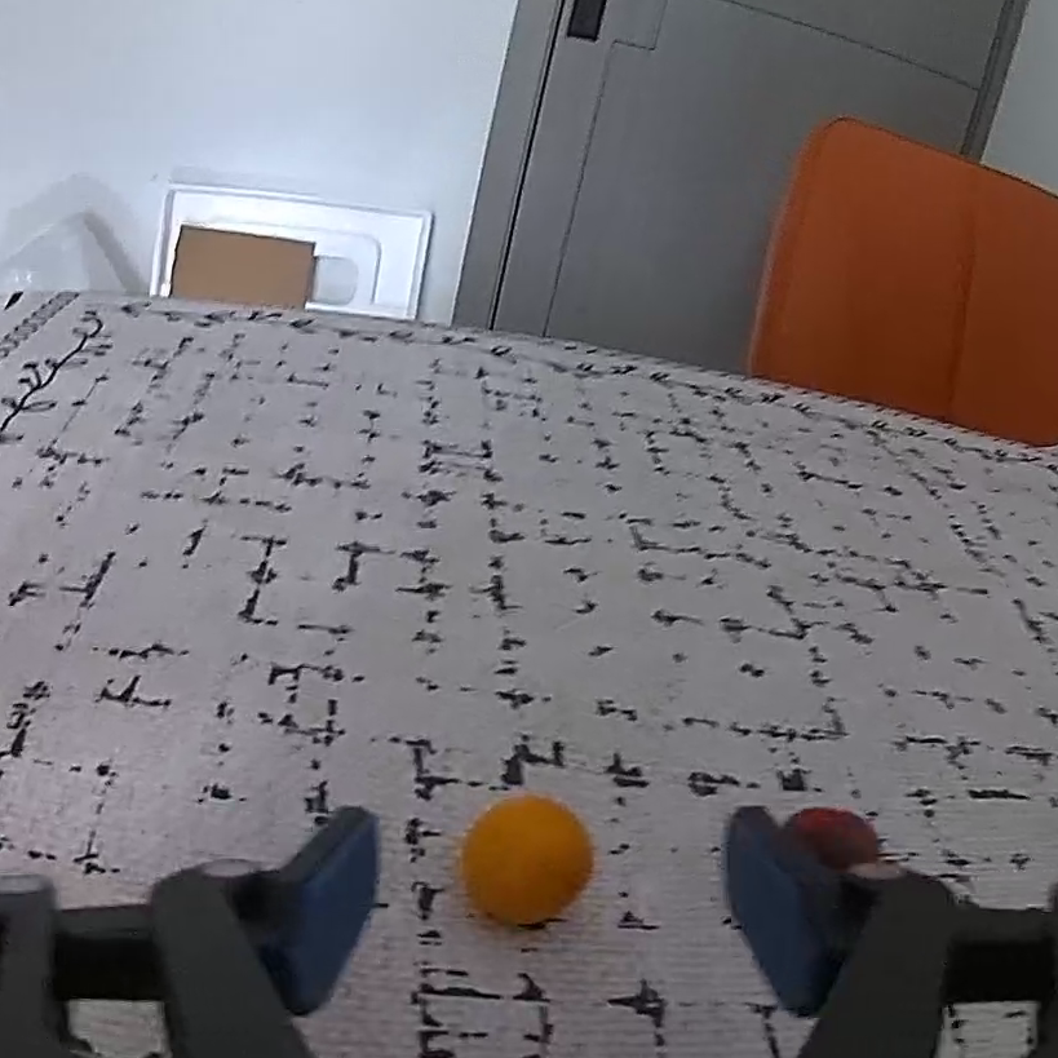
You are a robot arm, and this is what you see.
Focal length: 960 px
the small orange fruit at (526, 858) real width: 2.6 cm.
